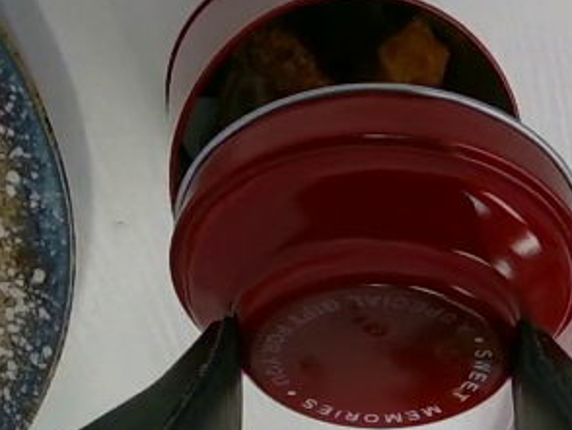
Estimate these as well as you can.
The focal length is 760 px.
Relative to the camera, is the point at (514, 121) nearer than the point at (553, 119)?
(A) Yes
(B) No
(A) Yes
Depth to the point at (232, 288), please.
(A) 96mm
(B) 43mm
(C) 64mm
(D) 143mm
(D) 143mm
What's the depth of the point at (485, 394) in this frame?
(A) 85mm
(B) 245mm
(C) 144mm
(C) 144mm
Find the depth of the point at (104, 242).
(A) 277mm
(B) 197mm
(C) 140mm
(A) 277mm
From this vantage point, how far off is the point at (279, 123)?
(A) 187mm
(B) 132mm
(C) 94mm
(B) 132mm
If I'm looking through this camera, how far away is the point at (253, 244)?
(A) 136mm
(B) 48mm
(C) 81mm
(A) 136mm
